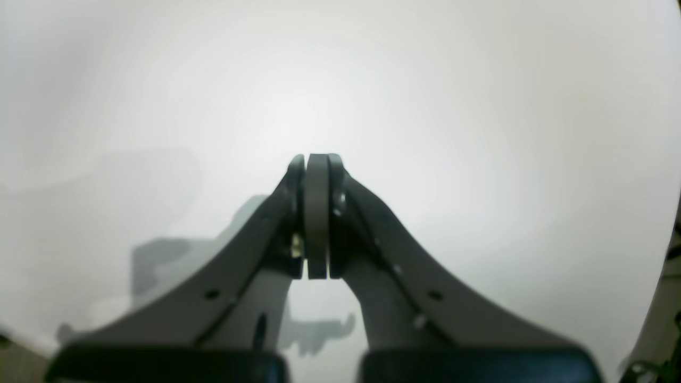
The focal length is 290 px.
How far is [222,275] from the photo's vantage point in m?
0.063

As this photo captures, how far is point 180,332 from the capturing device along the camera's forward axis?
0.157 ft

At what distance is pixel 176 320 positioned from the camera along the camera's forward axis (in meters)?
0.050

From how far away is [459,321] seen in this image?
0.169 feet

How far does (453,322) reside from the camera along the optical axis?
0.168 feet

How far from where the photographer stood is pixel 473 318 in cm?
5.2
